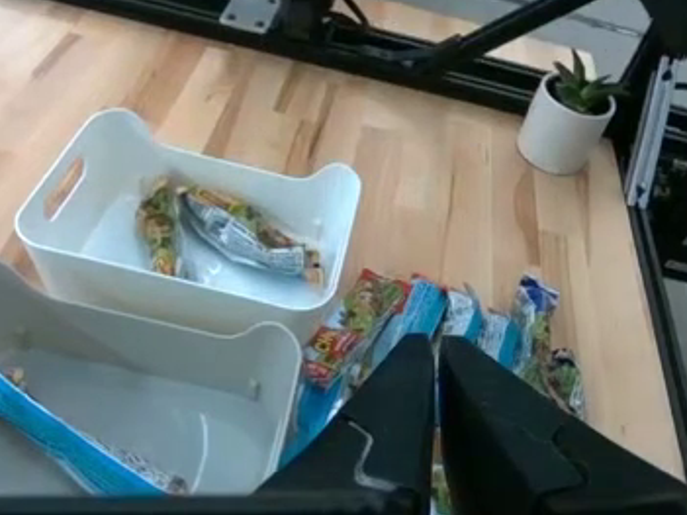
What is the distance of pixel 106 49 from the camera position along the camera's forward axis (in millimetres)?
630

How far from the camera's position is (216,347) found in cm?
37.4

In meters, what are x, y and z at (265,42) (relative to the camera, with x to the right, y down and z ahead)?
(-0.081, -0.226, 0.666)

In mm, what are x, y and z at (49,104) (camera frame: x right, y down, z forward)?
(-257, -134, 566)

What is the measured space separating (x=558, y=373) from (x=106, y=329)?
30.1 centimetres

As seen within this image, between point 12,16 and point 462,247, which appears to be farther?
point 12,16

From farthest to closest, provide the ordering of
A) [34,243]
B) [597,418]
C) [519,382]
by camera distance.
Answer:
[597,418] > [34,243] > [519,382]

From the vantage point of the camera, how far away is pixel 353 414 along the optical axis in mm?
75

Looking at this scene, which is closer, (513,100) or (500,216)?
(500,216)

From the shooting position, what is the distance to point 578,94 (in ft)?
1.947

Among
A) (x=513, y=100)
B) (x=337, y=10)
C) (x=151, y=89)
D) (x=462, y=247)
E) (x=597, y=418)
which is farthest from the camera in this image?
(x=337, y=10)

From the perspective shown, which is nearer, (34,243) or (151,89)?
(34,243)

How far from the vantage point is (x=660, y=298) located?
1.752 ft

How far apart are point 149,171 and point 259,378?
0.194 m

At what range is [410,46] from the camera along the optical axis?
68.8 cm

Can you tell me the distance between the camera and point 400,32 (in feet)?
2.408

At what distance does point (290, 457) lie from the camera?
374mm

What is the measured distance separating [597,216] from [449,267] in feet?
0.589

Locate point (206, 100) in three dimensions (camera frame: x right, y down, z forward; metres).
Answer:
(-0.129, -0.148, 0.604)

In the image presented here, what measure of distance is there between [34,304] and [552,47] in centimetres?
65.9

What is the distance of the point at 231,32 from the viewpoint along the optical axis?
66.3 centimetres

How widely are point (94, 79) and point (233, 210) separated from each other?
9.00 inches

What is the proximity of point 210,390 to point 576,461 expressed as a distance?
36.0cm
